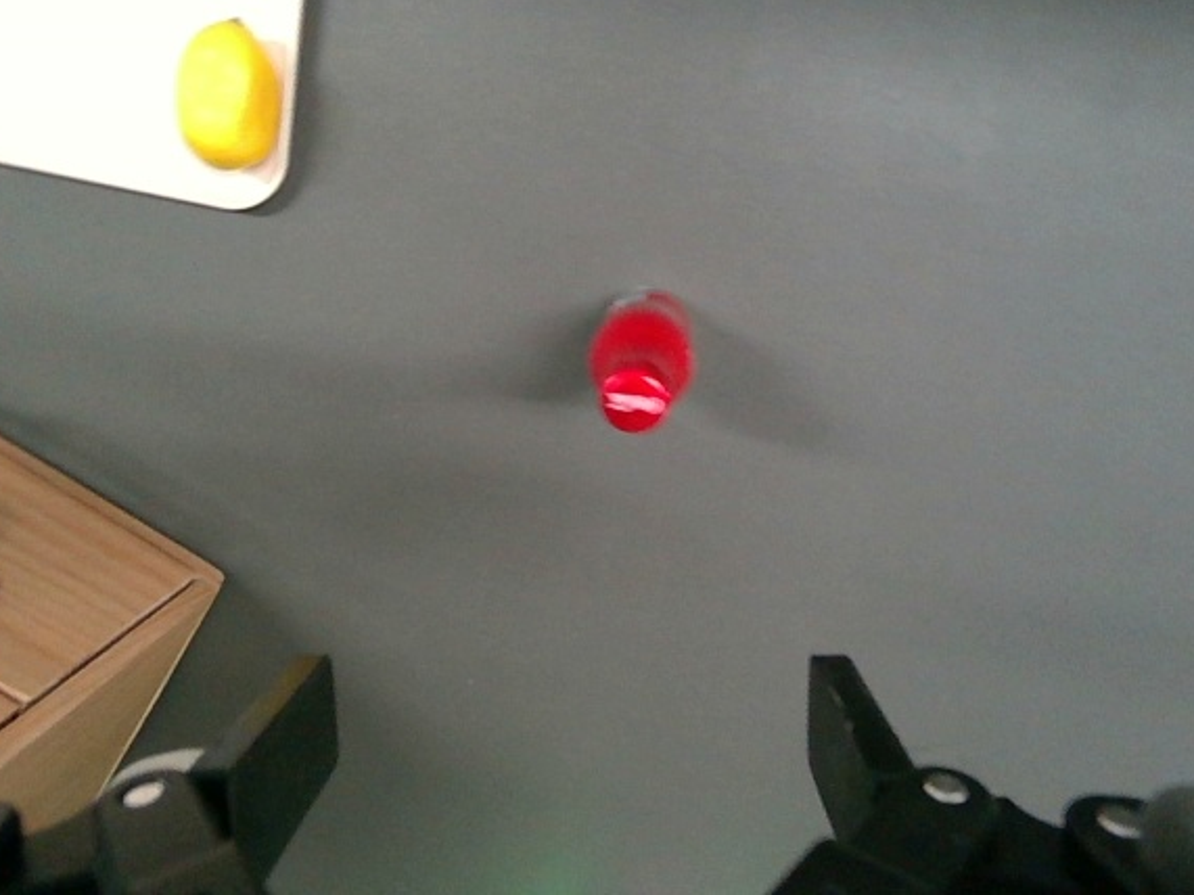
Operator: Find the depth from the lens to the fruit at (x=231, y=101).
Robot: It's 44.5 centimetres away.
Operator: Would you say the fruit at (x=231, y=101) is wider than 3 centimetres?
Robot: yes
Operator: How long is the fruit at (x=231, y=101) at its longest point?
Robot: Around 7.9 centimetres long.
